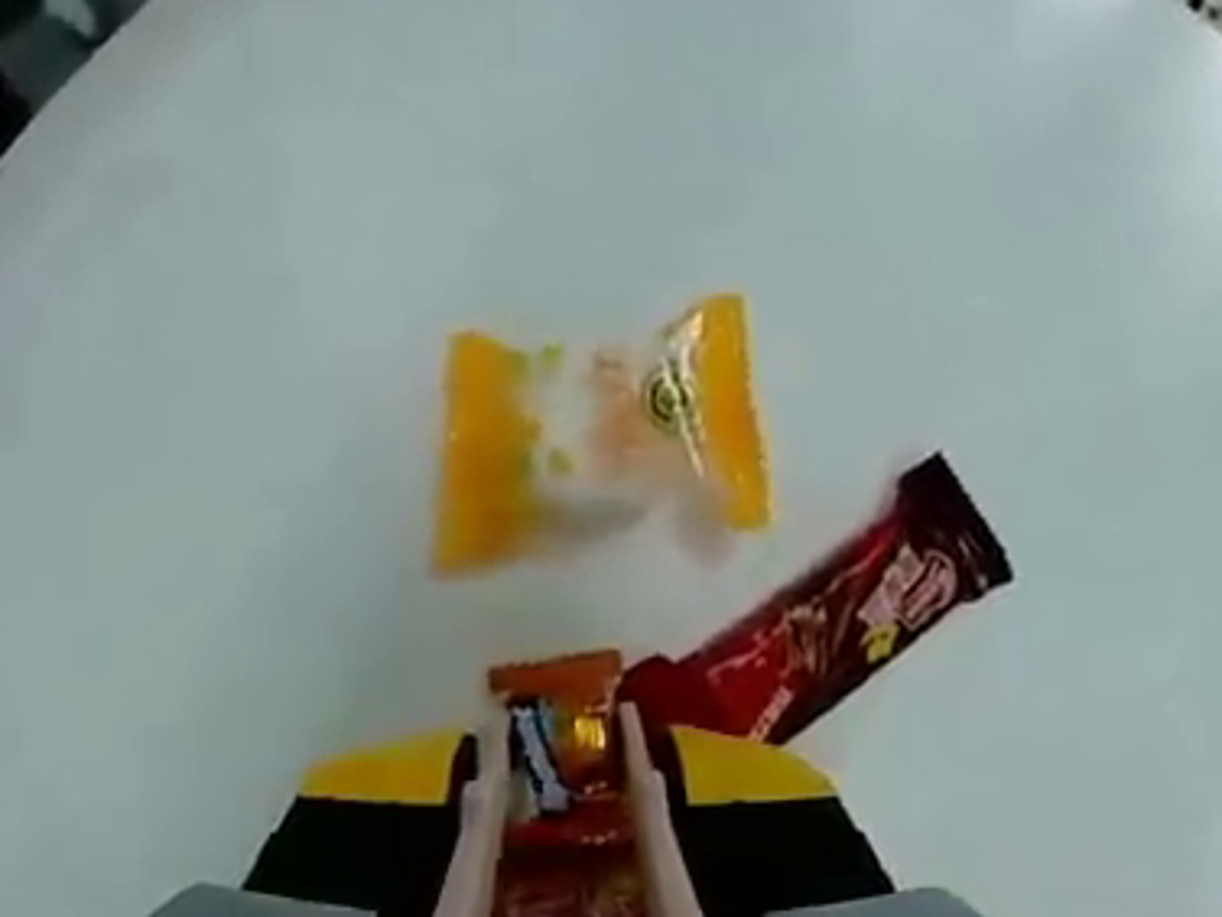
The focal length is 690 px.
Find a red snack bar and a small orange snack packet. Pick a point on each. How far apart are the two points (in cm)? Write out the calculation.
Red snack bar: pixel (791, 658), depth ≈ 13.0 cm
Small orange snack packet: pixel (567, 440), depth ≈ 13.8 cm
Gap in the image plane ≈ 6.4 cm
Depth gap = 13.8 − 13.0 = 0.8 cm
Total distance = √(gap in the image plane² + depth gap²) = √(6.4² + 0.8²) = 6.4 cm
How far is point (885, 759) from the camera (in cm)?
13.3
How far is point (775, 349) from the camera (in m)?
0.168
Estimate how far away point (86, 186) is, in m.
0.187
